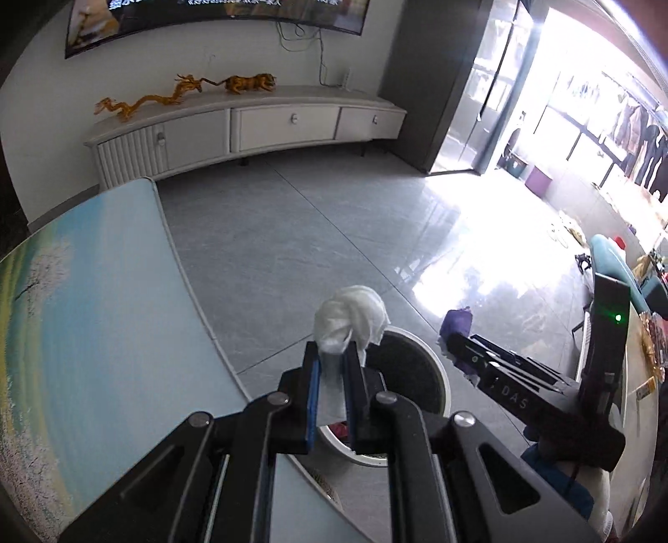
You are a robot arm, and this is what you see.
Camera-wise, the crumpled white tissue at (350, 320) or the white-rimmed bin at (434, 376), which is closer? The crumpled white tissue
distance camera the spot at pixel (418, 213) 124.8 cm
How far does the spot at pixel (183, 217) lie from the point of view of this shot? 89.6 cm
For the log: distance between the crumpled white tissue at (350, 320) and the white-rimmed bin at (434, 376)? 38.1 cm
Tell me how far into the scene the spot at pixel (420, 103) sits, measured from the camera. 133.0 cm
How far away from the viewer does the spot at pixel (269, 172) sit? 121.4 cm
